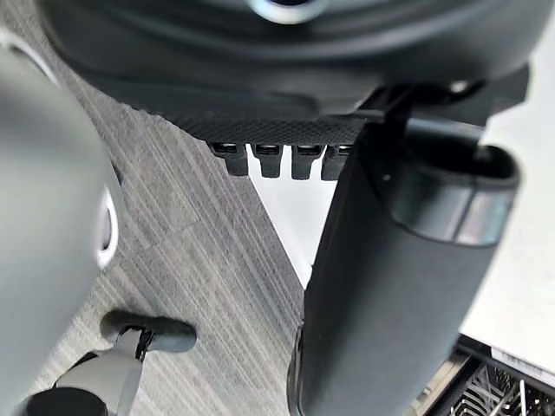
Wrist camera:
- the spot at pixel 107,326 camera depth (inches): 20
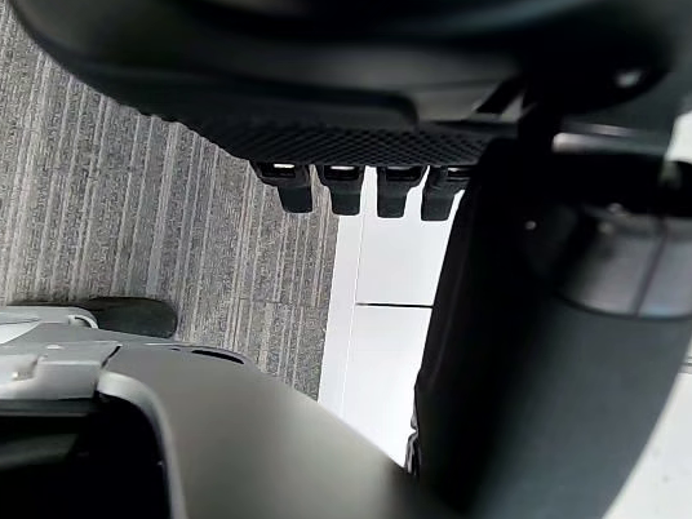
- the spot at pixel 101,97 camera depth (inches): 21
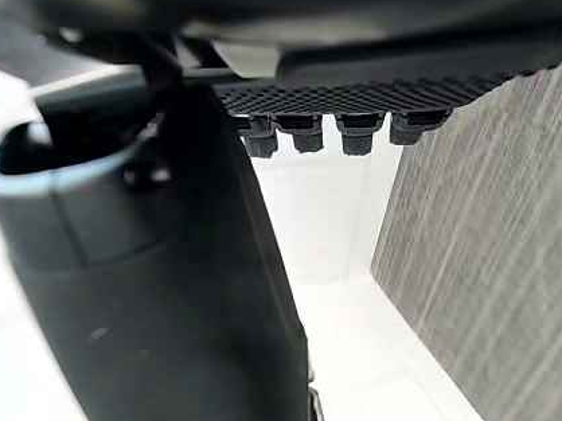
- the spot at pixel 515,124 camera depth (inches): 30
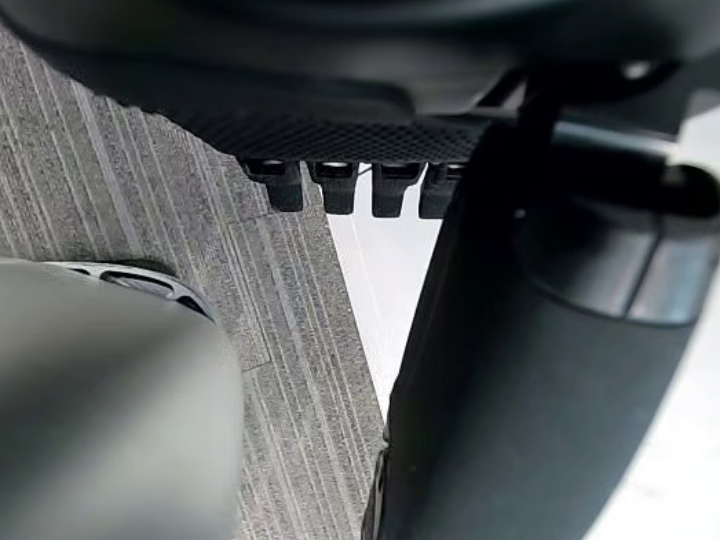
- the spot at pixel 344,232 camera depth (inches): 24
